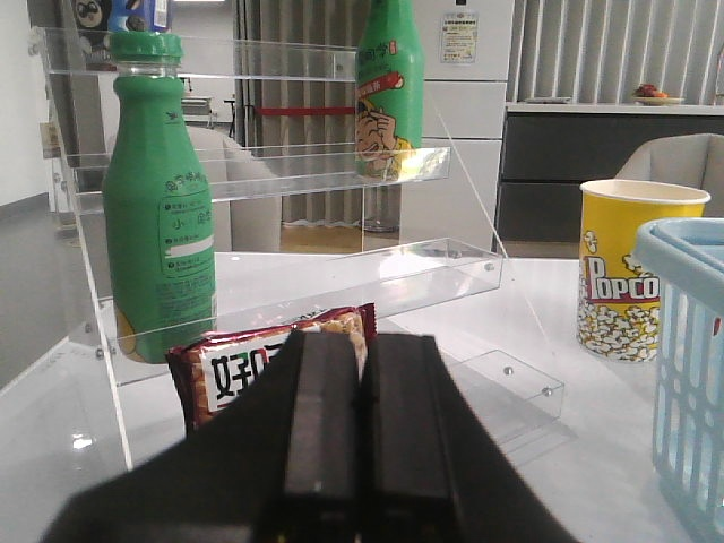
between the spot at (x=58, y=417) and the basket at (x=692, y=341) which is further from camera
The spot at (x=58, y=417) sits farther back.
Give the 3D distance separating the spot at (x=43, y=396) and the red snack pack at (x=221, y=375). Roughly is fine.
Roughly 29 cm in a straight line.
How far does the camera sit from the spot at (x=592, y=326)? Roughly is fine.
About 61 cm.
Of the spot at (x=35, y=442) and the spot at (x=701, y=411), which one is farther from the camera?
It would be the spot at (x=35, y=442).
